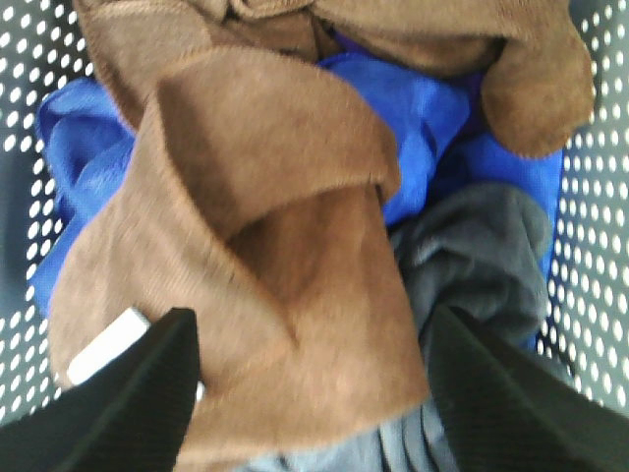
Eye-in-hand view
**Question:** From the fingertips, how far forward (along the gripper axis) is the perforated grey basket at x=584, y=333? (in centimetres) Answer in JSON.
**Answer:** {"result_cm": 7.0}

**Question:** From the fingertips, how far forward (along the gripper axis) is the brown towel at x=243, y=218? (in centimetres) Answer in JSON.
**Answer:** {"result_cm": 4.7}

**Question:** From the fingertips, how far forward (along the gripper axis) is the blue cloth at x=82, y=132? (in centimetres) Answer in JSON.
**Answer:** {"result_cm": 12.1}

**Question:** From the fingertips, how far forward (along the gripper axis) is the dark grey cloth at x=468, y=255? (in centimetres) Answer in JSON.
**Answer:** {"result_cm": 9.1}

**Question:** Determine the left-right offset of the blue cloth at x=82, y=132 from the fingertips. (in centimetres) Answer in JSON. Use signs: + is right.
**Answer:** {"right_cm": -10.3}

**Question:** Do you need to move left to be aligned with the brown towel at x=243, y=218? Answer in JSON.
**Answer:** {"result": true}

